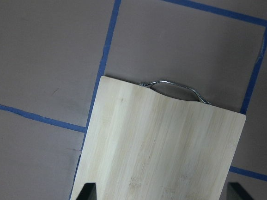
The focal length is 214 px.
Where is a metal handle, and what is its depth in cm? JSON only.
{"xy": [182, 86], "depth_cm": 34.8}
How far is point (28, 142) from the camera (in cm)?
37.5
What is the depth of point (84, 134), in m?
0.37
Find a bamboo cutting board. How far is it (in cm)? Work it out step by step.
Position in the image: (165, 152)
Endpoints: (83, 145), (221, 191)
Apparent size = √((221 − 83)² + (191 − 145)²) = 145 px
Actual size ≈ 23.9 cm
Depth = focal length × actual size ÷ apparent size = 214 × 23.9 ÷ 145 = 35.3 cm
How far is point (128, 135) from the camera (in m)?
0.35
